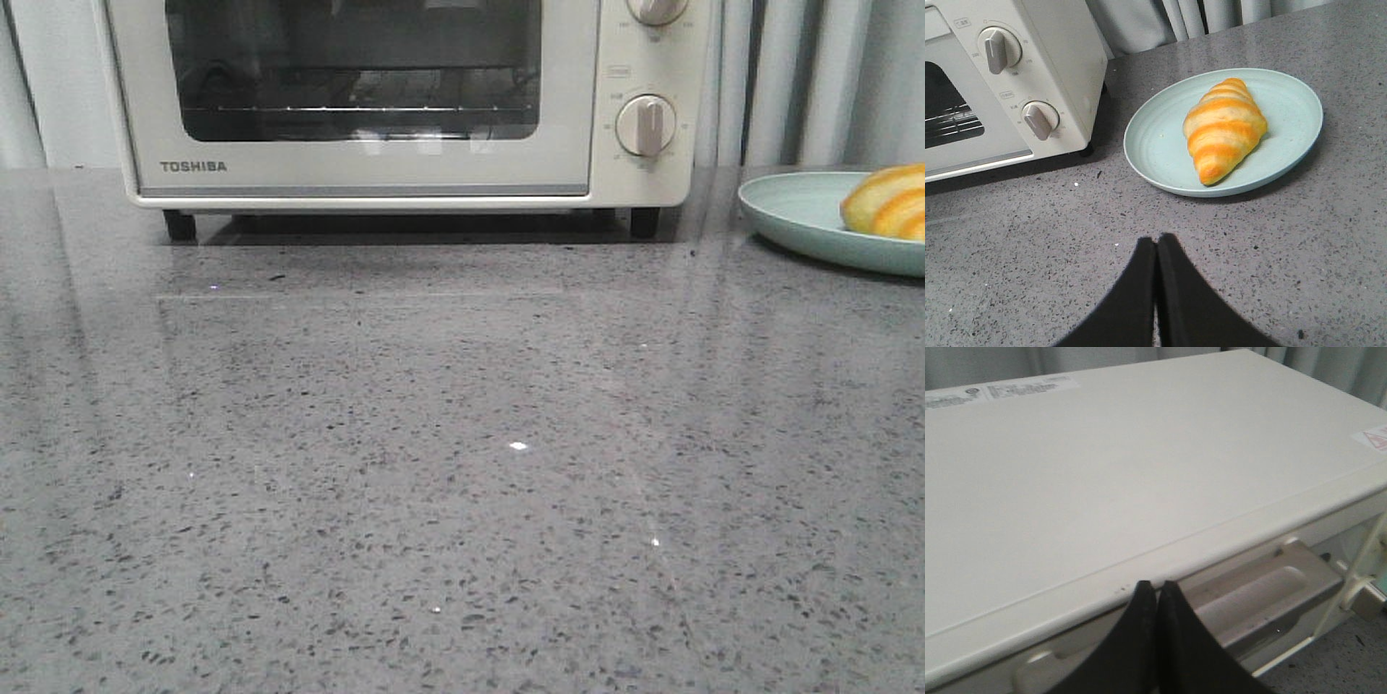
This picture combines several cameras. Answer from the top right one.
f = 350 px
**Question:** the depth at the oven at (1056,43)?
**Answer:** The depth is 36cm.

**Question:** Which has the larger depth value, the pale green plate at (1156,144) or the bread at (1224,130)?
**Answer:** The pale green plate is more distant.

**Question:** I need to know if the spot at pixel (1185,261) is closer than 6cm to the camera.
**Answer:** No

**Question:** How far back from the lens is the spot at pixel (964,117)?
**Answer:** Roughly 39cm from the viewpoint.

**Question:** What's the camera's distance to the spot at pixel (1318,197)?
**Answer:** 30cm, roughly.

